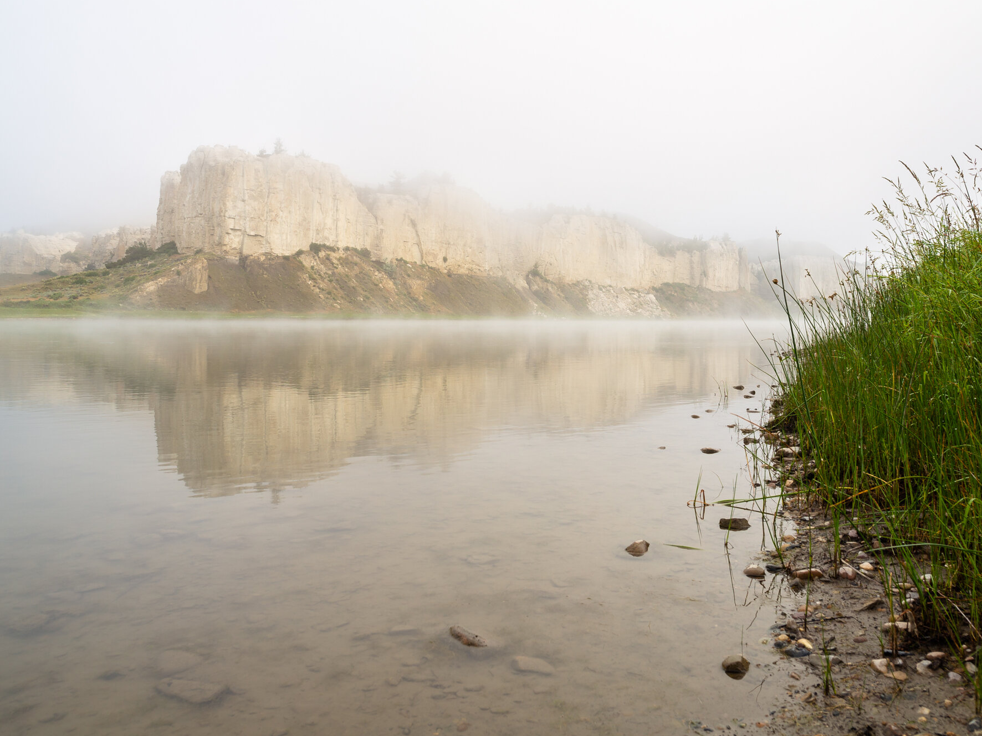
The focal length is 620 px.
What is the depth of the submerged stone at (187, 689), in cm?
296.9
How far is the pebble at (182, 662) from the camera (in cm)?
321.3
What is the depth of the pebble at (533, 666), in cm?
314.6
